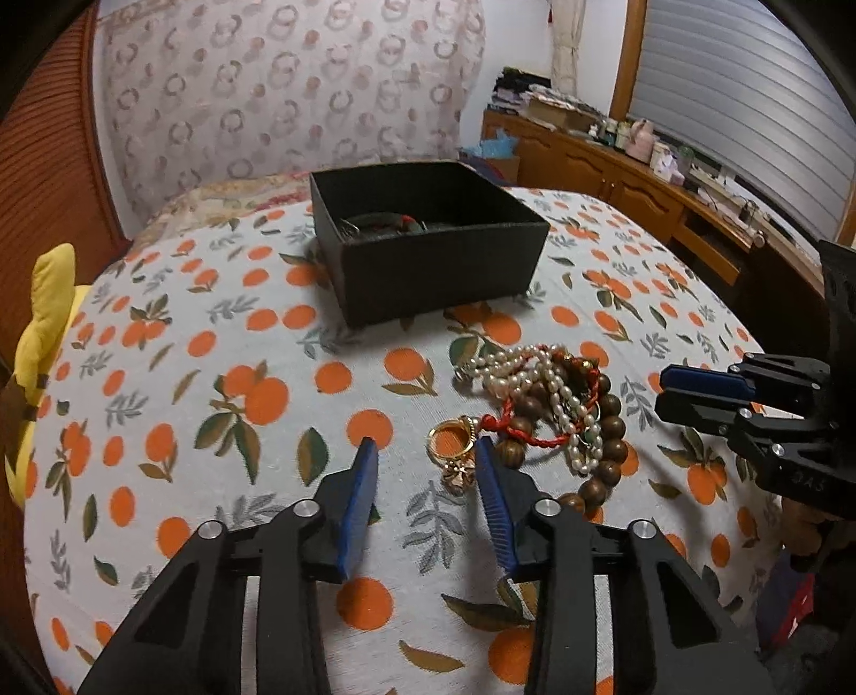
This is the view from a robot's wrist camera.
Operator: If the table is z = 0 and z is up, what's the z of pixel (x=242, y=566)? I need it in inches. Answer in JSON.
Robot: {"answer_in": 2.0}
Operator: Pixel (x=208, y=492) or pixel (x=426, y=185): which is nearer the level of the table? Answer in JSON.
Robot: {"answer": "pixel (x=208, y=492)"}
